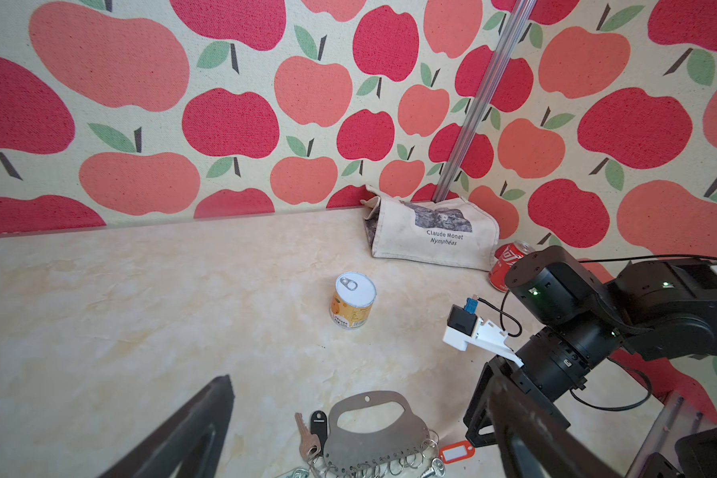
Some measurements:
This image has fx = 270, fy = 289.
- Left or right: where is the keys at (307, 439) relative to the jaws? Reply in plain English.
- Left, that's it.
